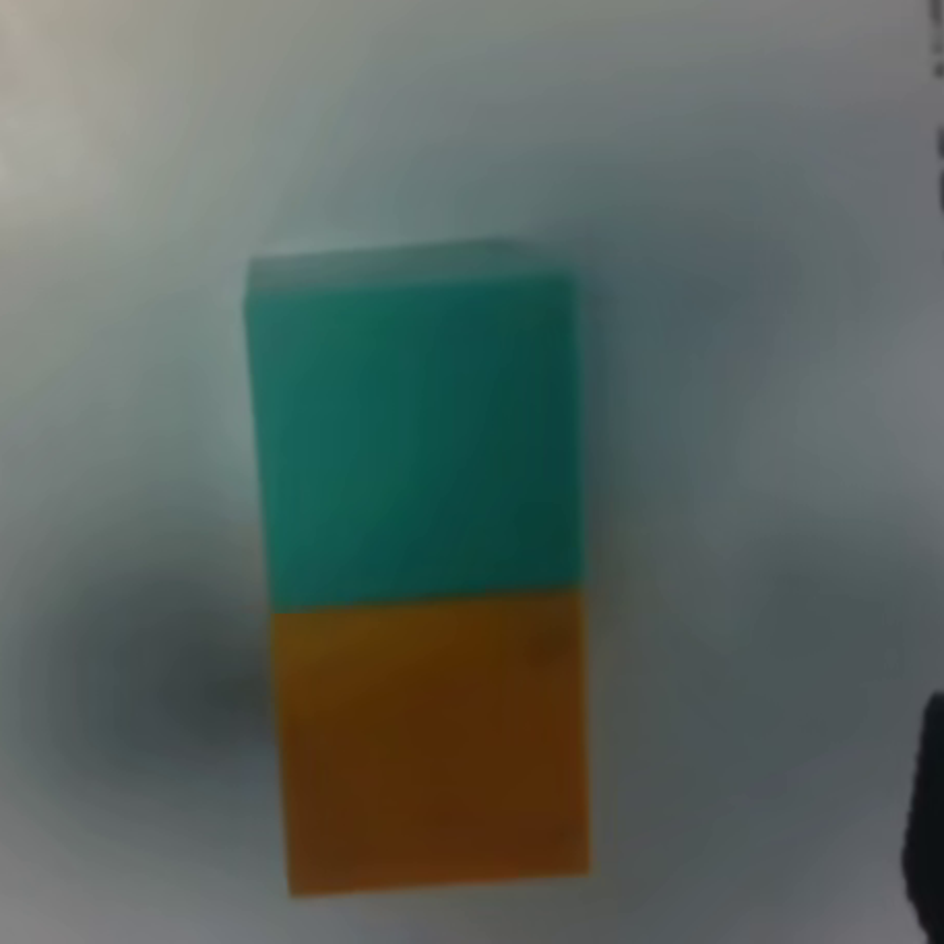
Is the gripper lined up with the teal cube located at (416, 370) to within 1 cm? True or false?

False.

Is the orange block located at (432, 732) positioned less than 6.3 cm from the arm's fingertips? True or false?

True.

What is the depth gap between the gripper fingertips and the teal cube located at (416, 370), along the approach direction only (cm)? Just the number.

4.6

